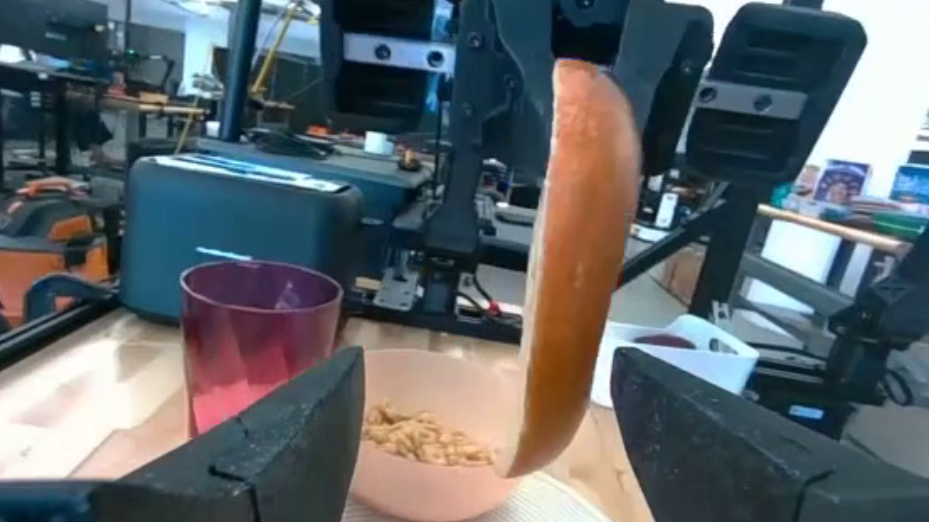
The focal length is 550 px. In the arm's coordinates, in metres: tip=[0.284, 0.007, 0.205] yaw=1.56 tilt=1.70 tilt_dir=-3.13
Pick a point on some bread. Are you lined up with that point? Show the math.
Bread: pixel (581, 255)
Going straight down, the gripper lands at: (491, 370)
Error right in the picture ~ 0.011 m
Error up in the picture ~ -0.004 m
Picture right, in the arm's axes = (cos(yaw), sin(yaw)) = (cos(1.56), sin(1.56)) = (0.011, 1.000)
Picture up, in the arm's axes = (-sin(yaw), cos(yaw)) = (-1.000, 0.011)
Move = error right * picture right + error up * picture up = 0.011 * (0.011, 1.000) + (-0.004) * (-1.000, 0.011) = (0.004, 0.011) m
Goal = tip + move = (0.284, 0.007) + (0.004, 0.011) = (0.288, 0.018) m
Distance to move = sqrt(0.004**2 + 0.011**2) = 0.012 m
Lined up (within 0.02 m)? 0.012 < 0.02, so yes
